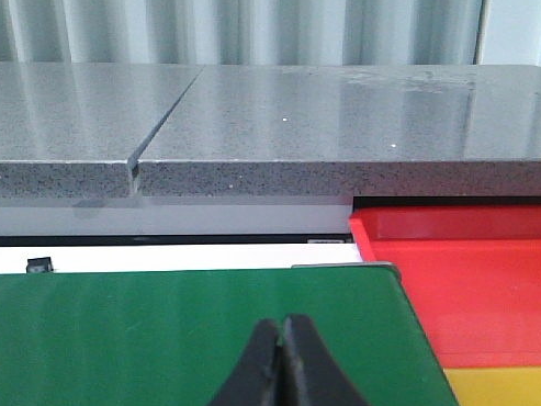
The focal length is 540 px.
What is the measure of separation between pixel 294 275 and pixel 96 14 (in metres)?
0.90

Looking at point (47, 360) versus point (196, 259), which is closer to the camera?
point (47, 360)

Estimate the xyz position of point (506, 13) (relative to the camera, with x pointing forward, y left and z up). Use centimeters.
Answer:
(104.5, -45.3, 36.3)

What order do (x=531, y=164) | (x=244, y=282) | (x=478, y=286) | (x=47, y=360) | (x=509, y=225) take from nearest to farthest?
(x=47, y=360)
(x=244, y=282)
(x=478, y=286)
(x=531, y=164)
(x=509, y=225)

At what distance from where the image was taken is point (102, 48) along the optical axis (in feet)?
3.65

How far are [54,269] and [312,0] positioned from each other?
30.00 inches

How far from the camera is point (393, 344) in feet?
1.01

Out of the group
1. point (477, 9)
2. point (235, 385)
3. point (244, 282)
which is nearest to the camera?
point (235, 385)

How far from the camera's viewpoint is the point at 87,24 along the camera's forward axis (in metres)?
1.08

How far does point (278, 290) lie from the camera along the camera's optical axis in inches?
14.21

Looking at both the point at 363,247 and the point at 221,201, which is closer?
the point at 363,247

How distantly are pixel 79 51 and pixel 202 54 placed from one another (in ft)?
0.80

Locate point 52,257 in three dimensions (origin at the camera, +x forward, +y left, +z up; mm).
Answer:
(547, 219, -55)

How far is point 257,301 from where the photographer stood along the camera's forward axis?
1.145 feet

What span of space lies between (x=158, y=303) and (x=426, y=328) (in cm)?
21.5

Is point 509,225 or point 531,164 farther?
point 509,225

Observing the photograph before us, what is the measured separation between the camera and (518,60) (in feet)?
3.54

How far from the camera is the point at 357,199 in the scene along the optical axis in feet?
1.81

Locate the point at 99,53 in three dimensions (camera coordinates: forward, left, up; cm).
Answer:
(111.2, 34.6, 30.3)

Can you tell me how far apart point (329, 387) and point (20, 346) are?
10.89 inches

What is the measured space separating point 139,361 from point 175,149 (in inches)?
11.74

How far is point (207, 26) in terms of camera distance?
1075 millimetres

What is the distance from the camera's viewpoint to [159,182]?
0.53 meters
